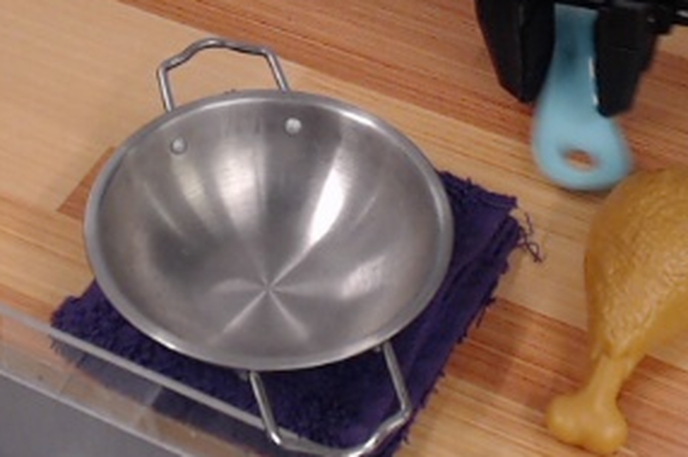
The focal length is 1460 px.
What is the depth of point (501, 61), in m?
0.47
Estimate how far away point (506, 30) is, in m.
0.46
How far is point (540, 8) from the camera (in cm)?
47.7
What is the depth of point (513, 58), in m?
0.47
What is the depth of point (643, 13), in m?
0.43
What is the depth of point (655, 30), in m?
0.43
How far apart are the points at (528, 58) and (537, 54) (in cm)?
1.0
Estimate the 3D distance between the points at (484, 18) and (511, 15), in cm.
1.0
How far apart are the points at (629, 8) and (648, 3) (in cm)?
0.6
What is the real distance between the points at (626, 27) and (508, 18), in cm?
3.8
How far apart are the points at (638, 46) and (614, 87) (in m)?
0.02
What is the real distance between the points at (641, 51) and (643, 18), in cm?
1.4
